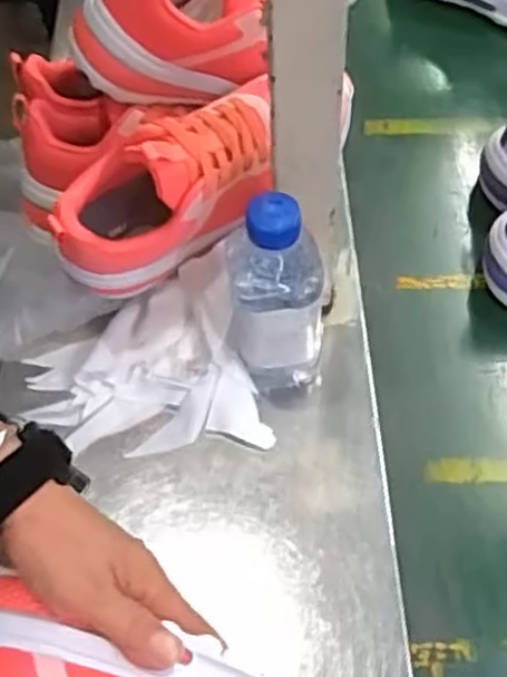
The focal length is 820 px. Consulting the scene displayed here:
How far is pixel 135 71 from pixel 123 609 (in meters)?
0.348

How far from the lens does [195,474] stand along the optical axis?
0.557 m

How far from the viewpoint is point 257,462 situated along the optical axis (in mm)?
558

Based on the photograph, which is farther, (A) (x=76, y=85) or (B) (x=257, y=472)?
(A) (x=76, y=85)

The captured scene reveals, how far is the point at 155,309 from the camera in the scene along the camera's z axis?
1.941 ft

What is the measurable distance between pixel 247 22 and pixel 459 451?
33.8 cm

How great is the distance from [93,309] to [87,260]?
8.5 centimetres

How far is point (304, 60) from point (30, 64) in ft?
0.974

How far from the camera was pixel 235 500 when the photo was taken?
54.8cm

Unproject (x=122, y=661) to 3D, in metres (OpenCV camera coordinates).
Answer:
(-0.060, 0.151, 0.403)

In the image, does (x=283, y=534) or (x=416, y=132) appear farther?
(x=416, y=132)

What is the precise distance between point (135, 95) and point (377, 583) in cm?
36.4

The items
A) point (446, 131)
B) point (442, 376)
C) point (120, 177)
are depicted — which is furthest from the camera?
point (446, 131)

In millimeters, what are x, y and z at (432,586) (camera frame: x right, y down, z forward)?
(118, 160, 538)

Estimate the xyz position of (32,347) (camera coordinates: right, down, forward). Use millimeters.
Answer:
(-157, 5, 607)

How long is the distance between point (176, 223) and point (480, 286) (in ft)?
0.909

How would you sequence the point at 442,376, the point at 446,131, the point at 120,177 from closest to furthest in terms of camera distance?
the point at 120,177
the point at 442,376
the point at 446,131

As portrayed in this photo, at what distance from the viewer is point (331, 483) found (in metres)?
0.544

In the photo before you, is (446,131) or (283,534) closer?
(283,534)

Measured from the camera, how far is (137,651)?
1.304 ft

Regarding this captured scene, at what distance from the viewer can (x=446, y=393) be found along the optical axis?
0.612 meters

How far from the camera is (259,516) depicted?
1.774 feet

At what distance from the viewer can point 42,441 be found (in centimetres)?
42.3
